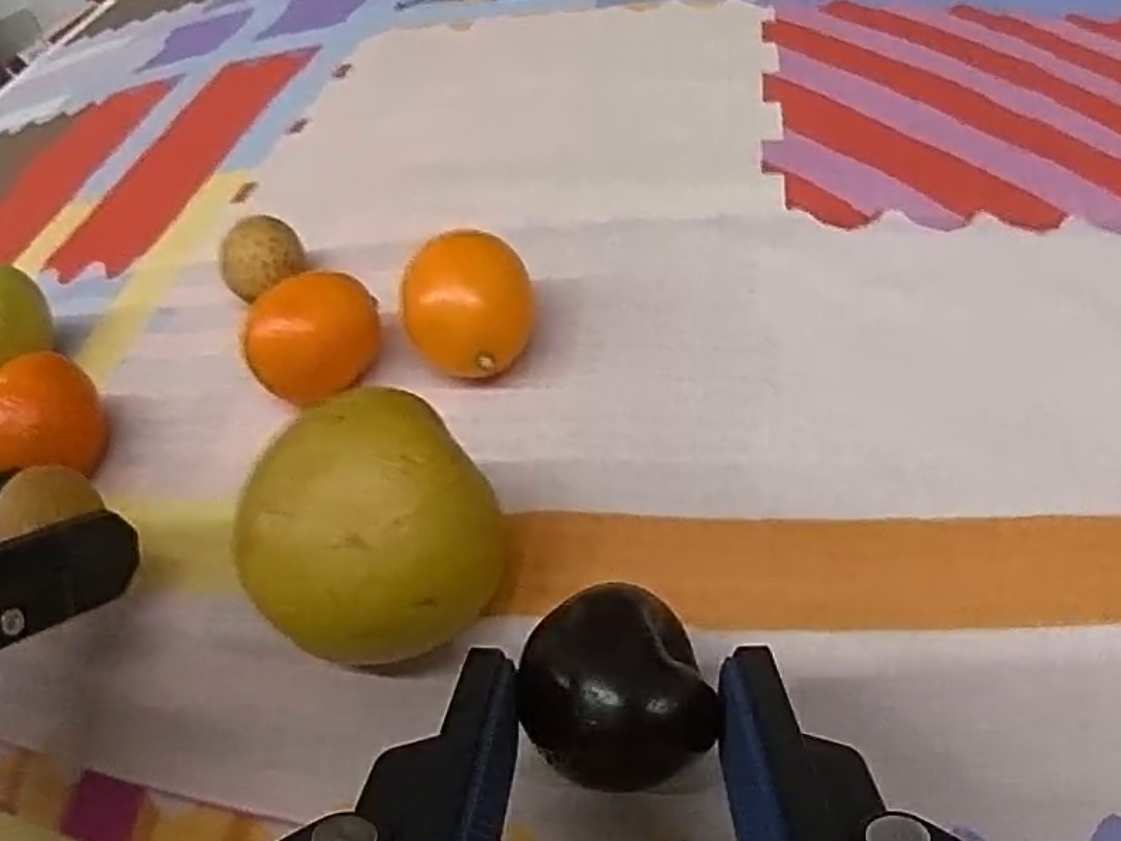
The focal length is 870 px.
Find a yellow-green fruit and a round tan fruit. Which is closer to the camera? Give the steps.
Yellow-green fruit: pixel (372, 548), depth: about 13.1 cm
Round tan fruit: pixel (262, 247), depth: about 22.7 cm
Depths: 13.1 < 22.7
Closer: yellow-green fruit
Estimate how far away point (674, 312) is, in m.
0.215
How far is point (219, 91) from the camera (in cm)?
36.8
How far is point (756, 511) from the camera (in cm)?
17.2
